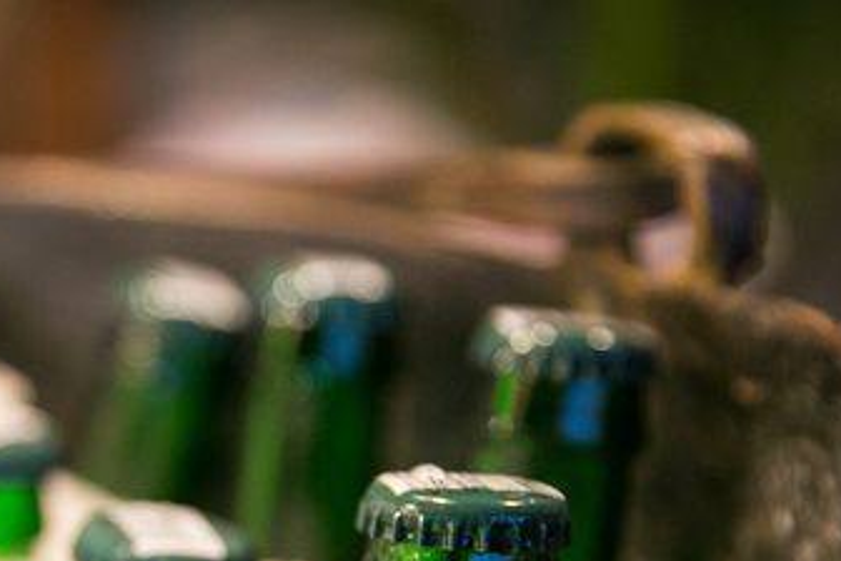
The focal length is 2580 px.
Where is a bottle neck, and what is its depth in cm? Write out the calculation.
Position in the image: (311, 437)
Edges: (296, 554), (331, 301)
Size in the image = sqrt((331 - 296)**2 + (554 - 301)**2) = 255 px
True size ~ 5.4 cm
Distance = focal length * true size / size in the image = 2580 * 5.4 / 255 = 54.6 cm
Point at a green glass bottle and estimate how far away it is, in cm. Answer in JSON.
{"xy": [576, 457], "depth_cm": 47.0}
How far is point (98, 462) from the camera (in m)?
0.610
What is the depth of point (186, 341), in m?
0.569
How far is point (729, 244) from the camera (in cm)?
48.5
